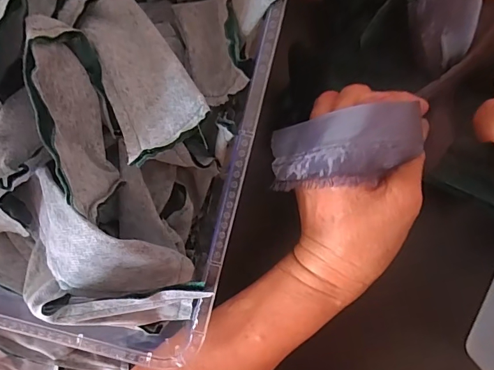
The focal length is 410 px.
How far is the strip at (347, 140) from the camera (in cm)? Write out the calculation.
Edge pixels: (271, 152), (425, 137)
Real span ≈ 9.0 cm
Span in pixels = √((425 - 271)² + (152 - 137)²) = 155 px
Depth = focal length × real span / span in pixels = 410 × 9.0 / 155 = 23.8 cm
